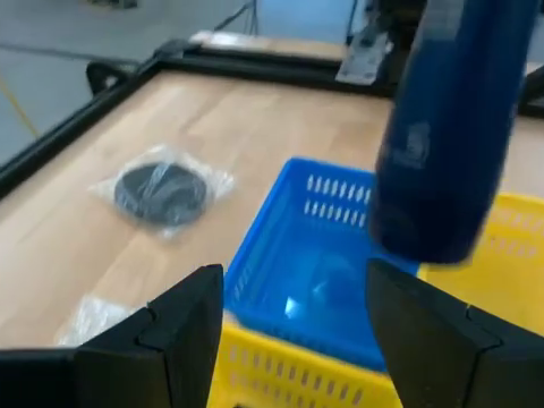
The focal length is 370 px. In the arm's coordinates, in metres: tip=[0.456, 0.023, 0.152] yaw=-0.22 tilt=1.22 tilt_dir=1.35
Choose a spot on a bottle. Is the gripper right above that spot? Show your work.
Bottle: at (448, 125)
Going straight down, the gripper lands: below the image
Offset right in the image ≈ 0.036 m
Offset up in the image ≈ 0.008 m
Image right, in the arm's axes = (cos(yaw), sin(yaw)) = (cos(-0.22), sin(-0.22)) = (0.976, -0.218)
Image up, in the arm's axes = (-sin(yaw), cos(yaw)) = (0.218, 0.976)
Move = offset right * image right + offset up * image up = 0.036 * (0.976, -0.218) + 0.008 * (0.218, 0.976) = (0.037, 0.000) m
New position = tip + move = (0.456, 0.023) + (0.037, 0.000) = (0.493, 0.023) m
Distance to move = sqrt(0.037^2 + 0.000^2) = 0.037 m
Lined up (within 0.02 m)? 0.037 >= 0.02, so no
